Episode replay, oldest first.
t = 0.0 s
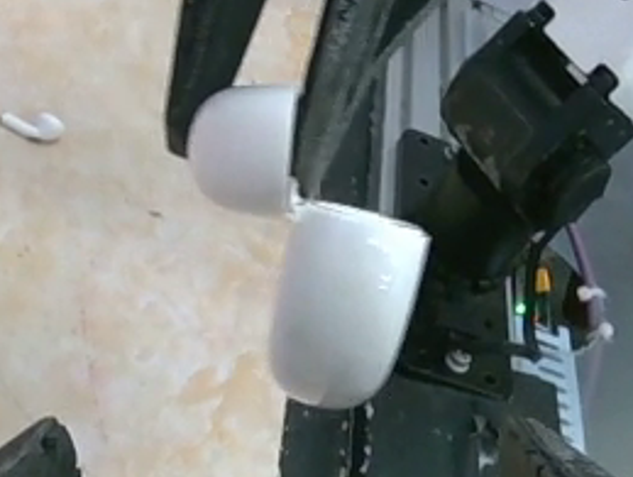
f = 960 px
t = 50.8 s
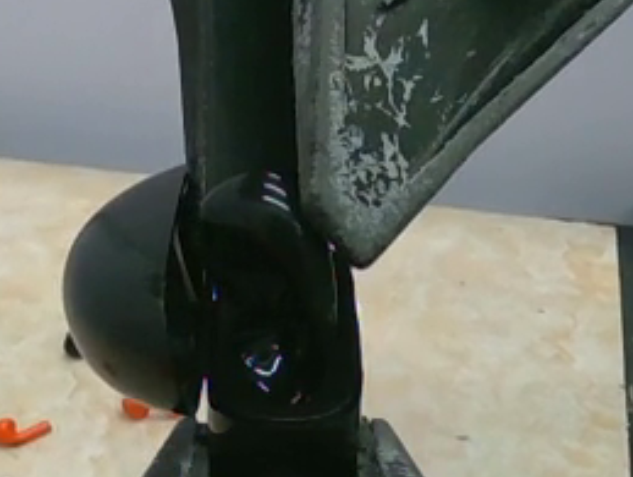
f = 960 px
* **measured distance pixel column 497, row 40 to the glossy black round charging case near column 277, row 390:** 62 mm
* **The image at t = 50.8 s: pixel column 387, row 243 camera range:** 118 mm
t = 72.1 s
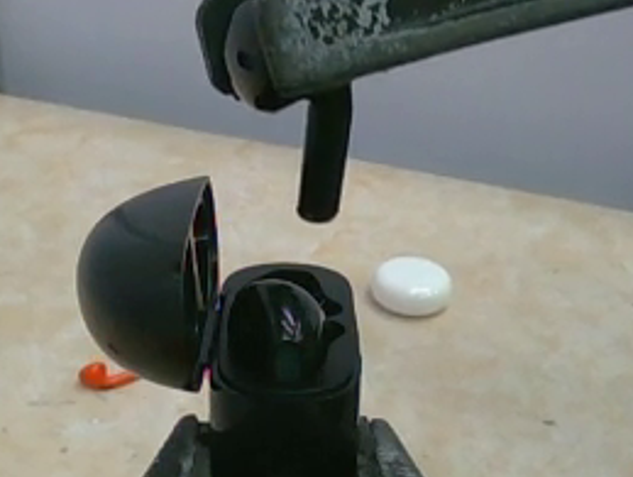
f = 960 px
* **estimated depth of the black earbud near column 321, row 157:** 136 mm
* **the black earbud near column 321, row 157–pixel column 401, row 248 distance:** 526 mm
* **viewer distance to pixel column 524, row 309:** 598 mm
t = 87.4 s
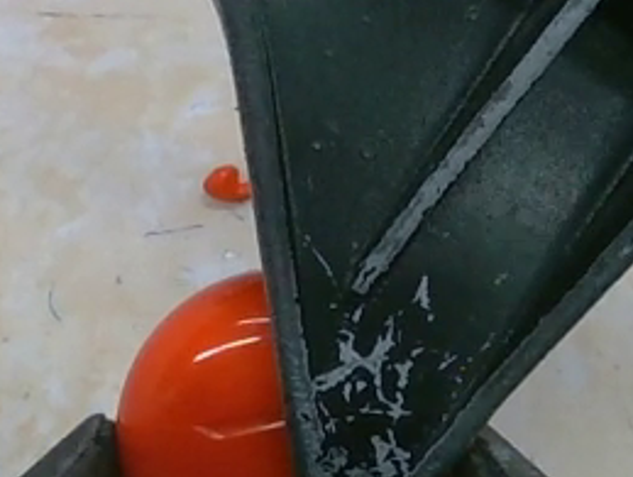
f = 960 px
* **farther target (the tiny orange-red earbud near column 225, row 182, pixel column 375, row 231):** the tiny orange-red earbud near column 225, row 182
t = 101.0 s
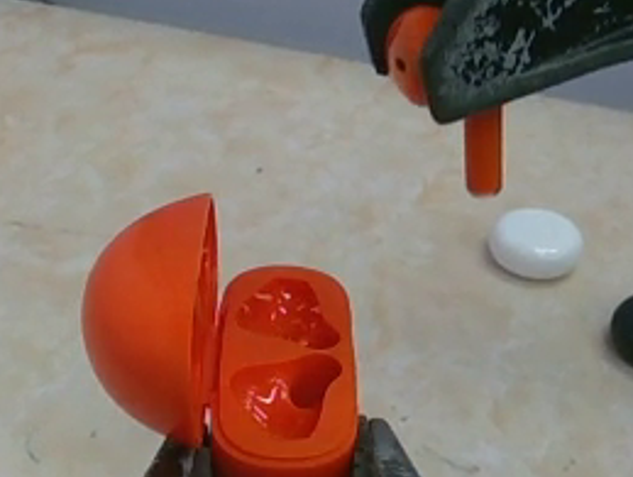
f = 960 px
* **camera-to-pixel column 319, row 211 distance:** 562 mm
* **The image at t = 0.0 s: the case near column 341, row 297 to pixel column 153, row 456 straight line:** 296 mm
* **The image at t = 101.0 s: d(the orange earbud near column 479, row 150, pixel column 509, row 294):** 360 mm
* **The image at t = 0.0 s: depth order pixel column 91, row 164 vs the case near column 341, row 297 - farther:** pixel column 91, row 164
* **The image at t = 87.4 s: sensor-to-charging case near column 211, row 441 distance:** 128 mm
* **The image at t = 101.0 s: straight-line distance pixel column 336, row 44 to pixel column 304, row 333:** 679 mm
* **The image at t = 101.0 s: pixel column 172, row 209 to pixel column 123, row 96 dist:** 547 mm
